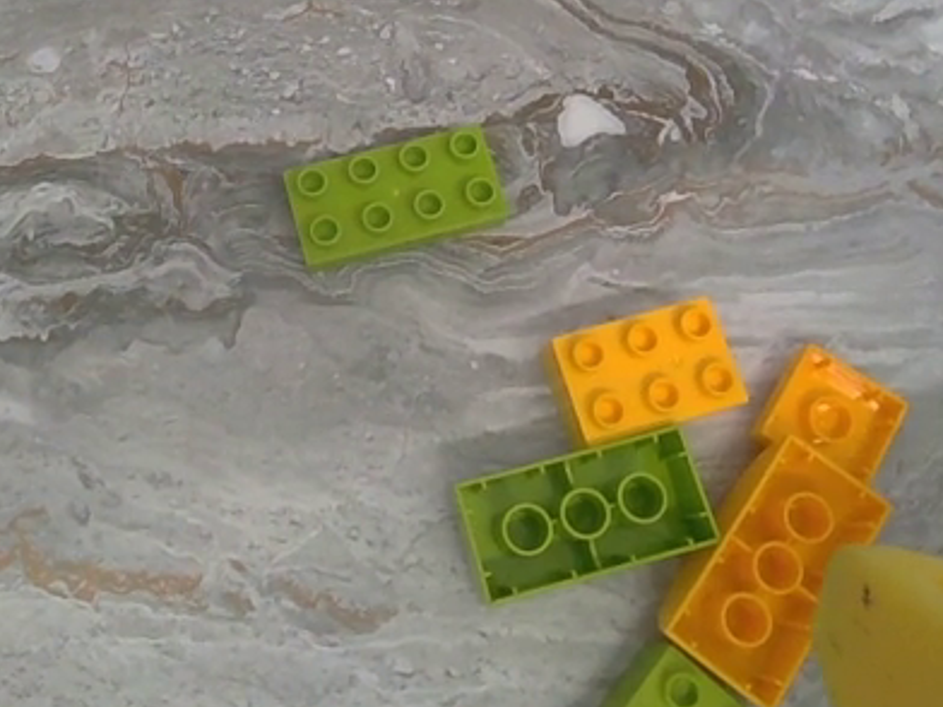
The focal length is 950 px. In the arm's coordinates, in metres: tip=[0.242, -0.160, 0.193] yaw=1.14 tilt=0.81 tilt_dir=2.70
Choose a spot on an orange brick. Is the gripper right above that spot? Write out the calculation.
Orange brick: pixel (826, 405)
Spot straight below the gripper: (355, 603)
Offset right in the picture ~ 0.133 m
Offset up in the picture ~ 0.052 m
Picture right, in the arm's axes = (cos(yaw), sin(yaw)) = (cos(1.14), sin(1.14)) = (0.418, 0.909)
Picture up, in the arm's axes = (-sin(yaw), cos(yaw)) = (-0.909, 0.418)
Move = offset right * picture right + offset up * picture up = 0.133 * (0.418, 0.909) + 0.052 * (-0.909, 0.418) = (0.008, 0.143) m
New position = tip + move = (0.242, -0.160) + (0.008, 0.143) = (0.250, -0.017) m
Distance to move = sqrt(0.008**2 + 0.143**2) = 0.143 m
Lined up (within 0.02 m)? 0.143 >= 0.02, so no
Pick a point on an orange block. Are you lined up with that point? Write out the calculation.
Orange block: pixel (739, 604)
Spot straight below the gripper: (355, 603)
Offset right in the picture ~ 0.099 m
Offset up in the picture ~ -0.001 m
Picture right, in the arm's axes = (cos(yaw), sin(yaw)) = (cos(1.14), sin(1.14)) = (0.418, 0.909)
Picture up, in the arm's axes = (-sin(yaw), cos(yaw)) = (-0.909, 0.418)
Move = offset right * picture right + offset up * picture up = 0.099 * (0.418, 0.909) + (-0.001) * (-0.909, 0.418) = (0.042, 0.090) m
New position = tip + move = (0.242, -0.160) + (0.042, 0.090) = (0.284, -0.070) m
Distance to move = sqrt(0.042**2 + 0.090**2) = 0.099 m
Lined up (within 0.02 m)? 0.099 >= 0.02, so no
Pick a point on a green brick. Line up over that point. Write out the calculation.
Green brick: pixel (366, 205)
Spot straight below the gripper: (355, 603)
Offset right in the picture ~ 0.003 m
Offset up in the picture ~ 0.113 m
Picture right, in the arm's axes = (cos(yaw), sin(yaw)) = (cos(1.14), sin(1.14)) = (0.418, 0.909)
Picture up, in the arm's axes = (-sin(yaw), cos(yaw)) = (-0.909, 0.418)
Move = offset right * picture right + offset up * picture up = 0.003 * (0.418, 0.909) + 0.113 * (-0.909, 0.418) = (-0.101, 0.050) m
New position = tip + move = (0.242, -0.160) + (-0.101, 0.050) = (0.141, -0.110) m
Distance to move = sqrt((-0.101)**2 + 0.050**2) = 0.113 m
Lined up to begin with (within 0.02 m)? 0.113 >= 0.02, so no
